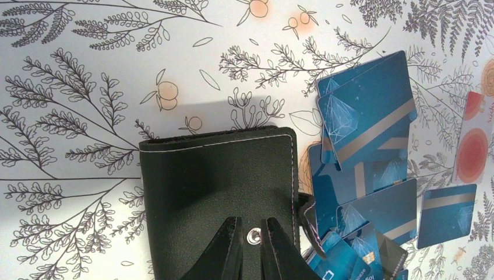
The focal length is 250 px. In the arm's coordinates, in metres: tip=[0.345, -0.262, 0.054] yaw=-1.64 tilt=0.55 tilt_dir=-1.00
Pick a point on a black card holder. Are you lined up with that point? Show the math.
Black card holder: at (218, 175)
Going straight down, the gripper lands at: (229, 208)
Gap right in the image ≈ -0.005 m
Gap up in the image ≈ 0.016 m
Image right, in the arm's axes = (cos(yaw), sin(yaw)) = (cos(-1.64), sin(-1.64)) = (-0.069, -0.998)
Image up, in the arm's axes = (-sin(yaw), cos(yaw)) = (0.998, -0.069)
Move = gap right · image right + gap up · image up = -0.005 · (-0.069, -0.998) + 0.016 · (0.998, -0.069) = (0.016, 0.004) m
Goal = tip + move = (0.345, -0.262) + (0.016, 0.004) = (0.361, -0.258) m
Distance to move = √(0.016² + 0.004²) = 0.016 m
Lined up (within 0.02 m)? 0.016 < 0.02, so yes
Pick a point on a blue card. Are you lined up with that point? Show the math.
Blue card: at (448, 202)
Going straight down, the gripper lands at: (229, 208)
Gap right in the image ≈ 0.223 m
Gap up in the image ≈ -0.045 m (measured parallel to the ground, though from here the point appears above the landing spot)
Image right, in the arm's axes = (cos(yaw), sin(yaw)) = (cos(-1.64), sin(-1.64)) = (-0.069, -0.998)
Image up, in the arm's axes = (-sin(yaw), cos(yaw)) = (0.998, -0.069)
Move = gap right · image right + gap up · image up = 0.223 · (-0.069, -0.998) + (-0.045) · (0.998, -0.069) = (-0.060, -0.219) m
Goal = tip + move = (0.345, -0.262) + (-0.060, -0.219) = (0.285, -0.481) m
Distance to move = √((-0.060)² + (-0.219)²) = 0.227 m
Lined up (within 0.02 m)? 0.227 ≥ 0.02, so no
